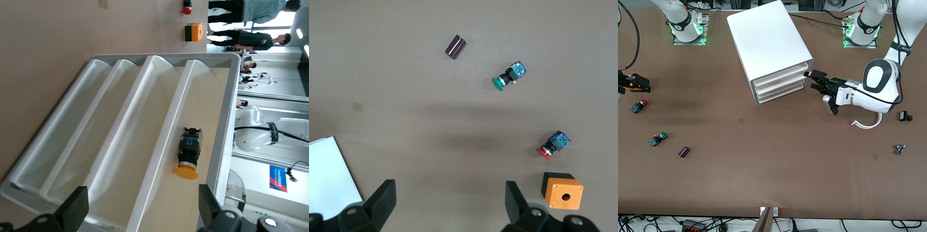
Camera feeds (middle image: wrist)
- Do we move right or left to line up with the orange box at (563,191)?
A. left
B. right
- B
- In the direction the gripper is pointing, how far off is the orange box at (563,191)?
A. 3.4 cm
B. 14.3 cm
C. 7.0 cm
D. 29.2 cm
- D
